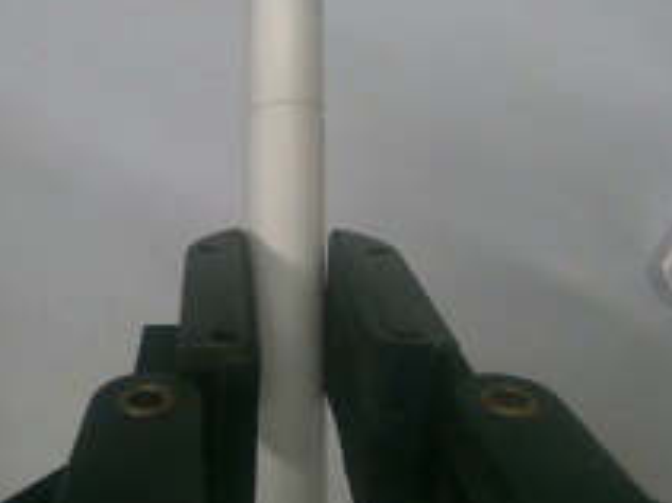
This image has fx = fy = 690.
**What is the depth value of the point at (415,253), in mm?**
181 mm

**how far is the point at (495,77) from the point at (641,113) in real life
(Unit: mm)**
36 mm

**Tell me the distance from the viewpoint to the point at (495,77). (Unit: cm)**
19.3 cm

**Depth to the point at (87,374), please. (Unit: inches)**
7.4 in

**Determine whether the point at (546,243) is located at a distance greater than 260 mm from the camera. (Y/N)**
N

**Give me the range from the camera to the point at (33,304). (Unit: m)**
0.200 m

